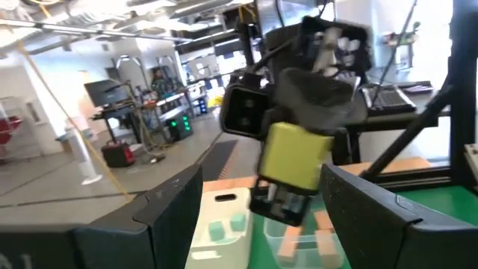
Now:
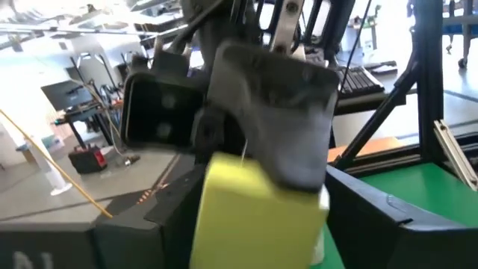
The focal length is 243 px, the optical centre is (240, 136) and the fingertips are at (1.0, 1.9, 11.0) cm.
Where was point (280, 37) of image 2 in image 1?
[321, 64]
